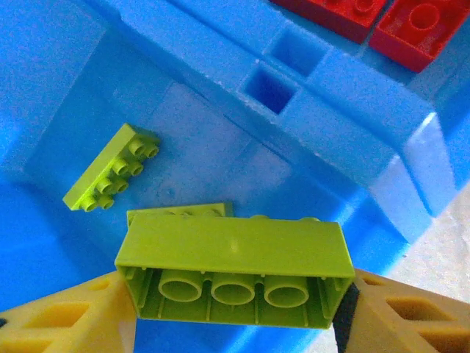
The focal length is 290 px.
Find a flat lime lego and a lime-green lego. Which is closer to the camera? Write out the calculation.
Flat lime lego: pixel (112, 167), depth ≈ 17.4 cm
Lime-green lego: pixel (234, 268), depth ≈ 7.6 cm
Depths: 7.6 < 17.4
Closer to the camera: lime-green lego
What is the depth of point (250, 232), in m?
0.085
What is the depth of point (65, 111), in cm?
21.5
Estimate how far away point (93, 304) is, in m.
0.068
